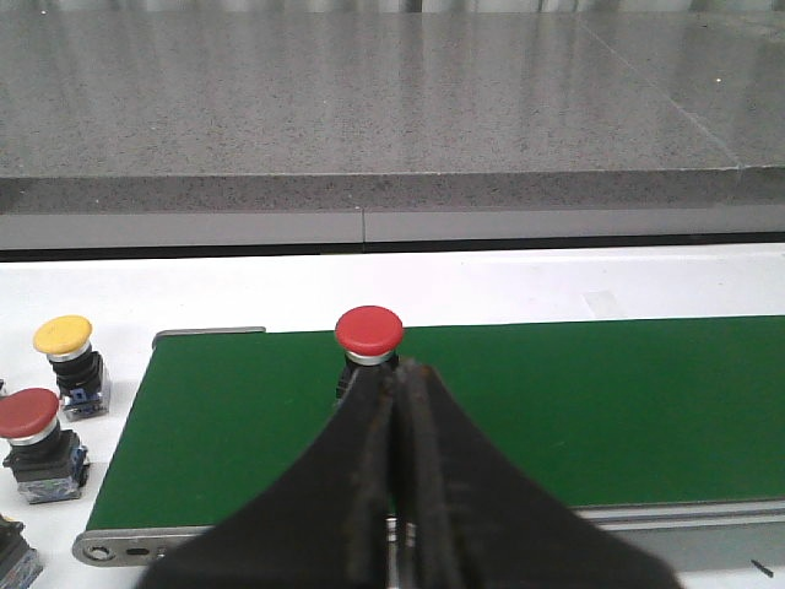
Reading across the image the way English is read, which one comes earlier, the yellow button at [61, 336] or the red button at [369, 330]? the yellow button
If this photo were mirrored horizontally, which would appear on the left, the red button at [369, 330] or the yellow button at [61, 336]? the red button
